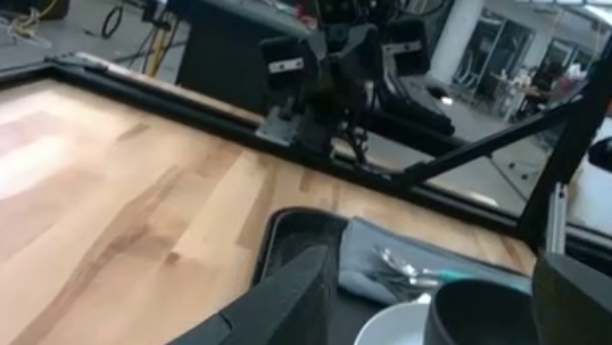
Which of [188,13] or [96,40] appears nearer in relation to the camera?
[188,13]

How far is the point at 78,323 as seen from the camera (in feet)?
1.173

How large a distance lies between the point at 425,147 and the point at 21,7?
3667 millimetres

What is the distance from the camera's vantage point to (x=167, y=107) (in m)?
0.768

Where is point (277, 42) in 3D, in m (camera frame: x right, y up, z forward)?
(-0.030, 0.149, 0.602)

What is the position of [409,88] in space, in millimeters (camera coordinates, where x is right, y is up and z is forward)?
(228, 184, 1106)

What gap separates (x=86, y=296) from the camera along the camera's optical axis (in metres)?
0.382

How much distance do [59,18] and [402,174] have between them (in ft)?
12.762

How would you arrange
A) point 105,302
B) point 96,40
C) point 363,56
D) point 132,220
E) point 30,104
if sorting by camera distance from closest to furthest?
point 105,302, point 132,220, point 363,56, point 30,104, point 96,40

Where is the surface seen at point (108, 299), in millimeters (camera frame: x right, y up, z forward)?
(-136, -89, 384)

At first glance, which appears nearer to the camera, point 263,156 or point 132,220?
point 132,220

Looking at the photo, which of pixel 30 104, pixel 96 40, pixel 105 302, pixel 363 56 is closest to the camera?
pixel 105 302

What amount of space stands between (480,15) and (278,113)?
3.688 m

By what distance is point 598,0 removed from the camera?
3.664 metres

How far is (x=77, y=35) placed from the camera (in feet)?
12.360

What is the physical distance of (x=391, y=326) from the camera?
40.3 centimetres

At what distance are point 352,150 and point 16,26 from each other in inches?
138.14

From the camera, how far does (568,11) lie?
3.754 m

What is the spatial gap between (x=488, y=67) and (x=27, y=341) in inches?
164.59

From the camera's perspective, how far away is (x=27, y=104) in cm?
66.3

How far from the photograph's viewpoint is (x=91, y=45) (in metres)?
3.635

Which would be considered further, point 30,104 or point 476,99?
point 476,99
